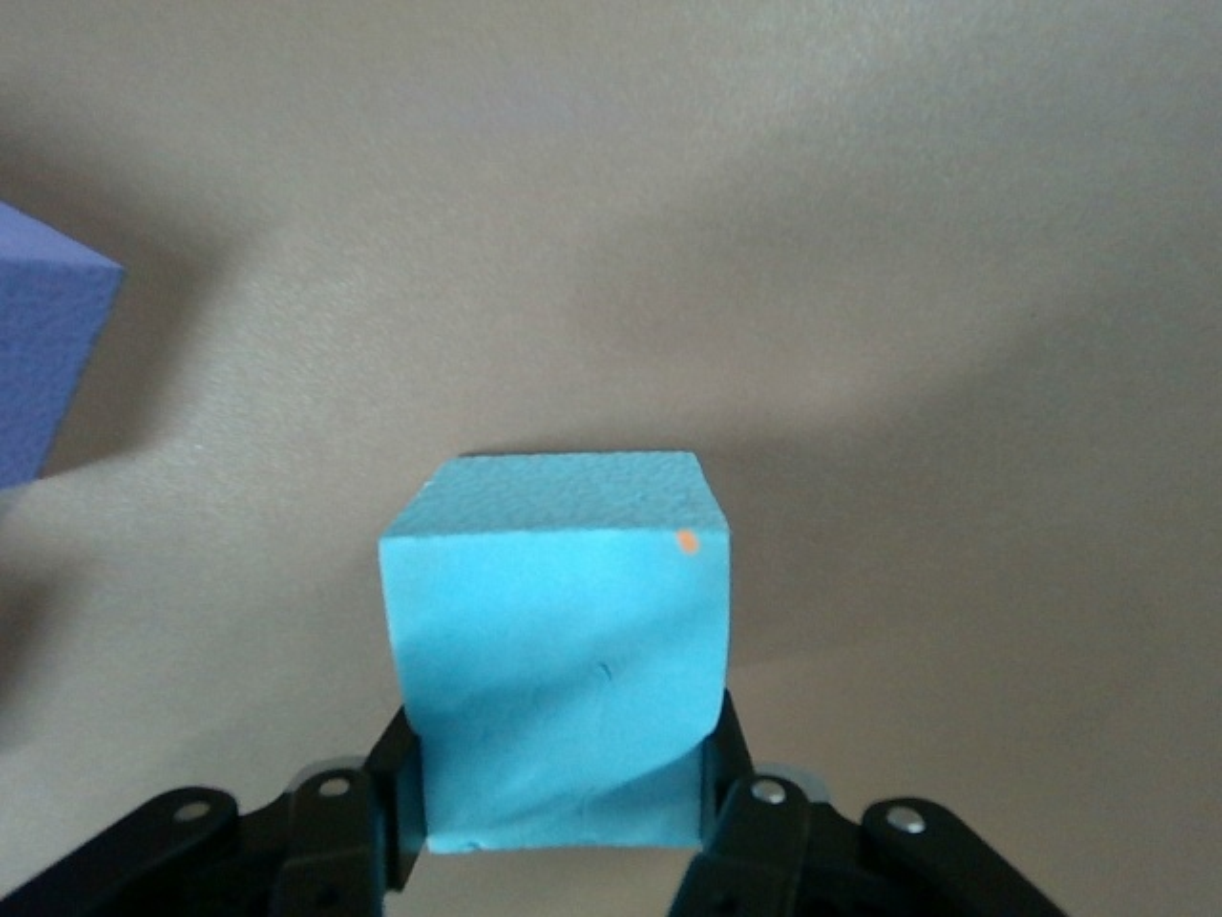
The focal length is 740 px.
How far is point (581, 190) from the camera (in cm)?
16.7
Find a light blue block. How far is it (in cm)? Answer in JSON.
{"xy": [558, 583], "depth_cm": 12.5}
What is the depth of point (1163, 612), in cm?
19.0
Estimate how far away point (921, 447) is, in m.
0.18
